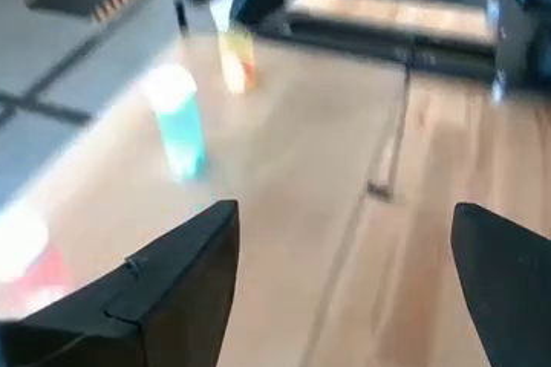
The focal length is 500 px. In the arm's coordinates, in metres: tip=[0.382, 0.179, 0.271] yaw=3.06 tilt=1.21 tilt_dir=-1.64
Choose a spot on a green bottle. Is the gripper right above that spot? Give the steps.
Green bottle: pixel (178, 123)
Going straight down, the gripper lands: below the picture
Offset right in the picture ≈ -0.087 m
Offset up in the picture ≈ 0.148 m
Picture right, in the arm's axes = (cos(yaw), sin(yaw)) = (cos(3.06), sin(3.06)) = (-0.997, 0.082)
Picture up, in the arm's axes = (-sin(yaw), cos(yaw)) = (-0.082, -0.997)
Move = offset right * picture right + offset up * picture up = -0.087 * (-0.997, 0.082) + 0.148 * (-0.082, -0.997) = (0.075, -0.155) m
New position = tip + move = (0.382, 0.179) + (0.075, -0.155) = (0.457, 0.024) m
Distance to move = sqrt(0.075^2 + (-0.155)^2) = 0.172 m
Lined up (within 0.02 m)? 0.172 >= 0.02, so no
